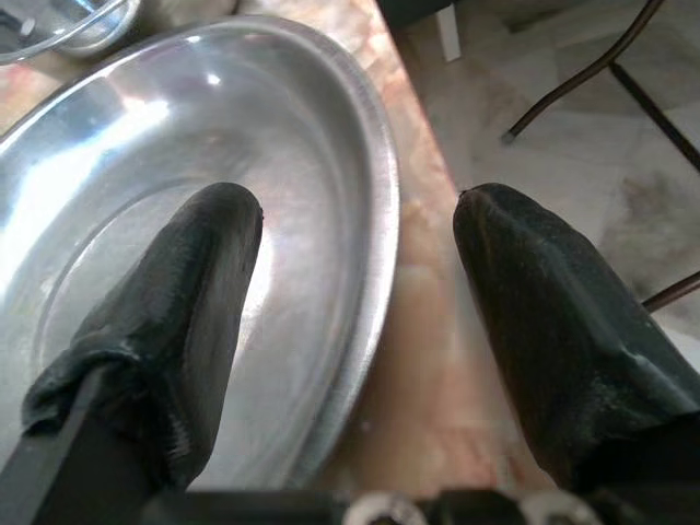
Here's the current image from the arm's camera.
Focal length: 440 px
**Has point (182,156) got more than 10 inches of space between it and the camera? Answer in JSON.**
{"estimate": false}

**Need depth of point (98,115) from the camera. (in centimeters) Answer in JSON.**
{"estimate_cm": 18}

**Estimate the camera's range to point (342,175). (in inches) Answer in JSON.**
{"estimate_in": 5}

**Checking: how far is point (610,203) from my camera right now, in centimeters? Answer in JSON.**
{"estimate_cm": 82}

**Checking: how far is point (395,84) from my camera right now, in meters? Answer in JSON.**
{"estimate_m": 0.15}

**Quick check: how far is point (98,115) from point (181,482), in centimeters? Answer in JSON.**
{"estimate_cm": 17}

